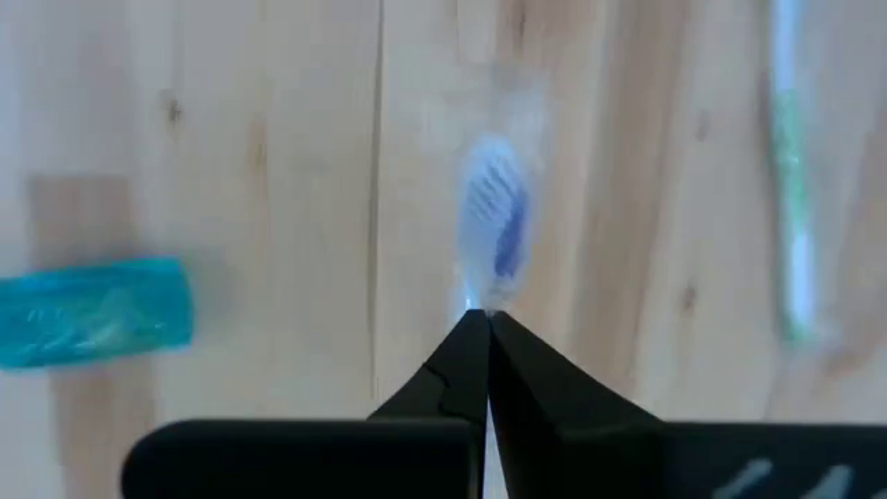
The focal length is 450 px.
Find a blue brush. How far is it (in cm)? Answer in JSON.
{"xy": [492, 229], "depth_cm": 19.2}
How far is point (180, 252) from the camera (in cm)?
18.0
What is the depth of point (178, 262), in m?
0.181
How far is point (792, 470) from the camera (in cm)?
3.6
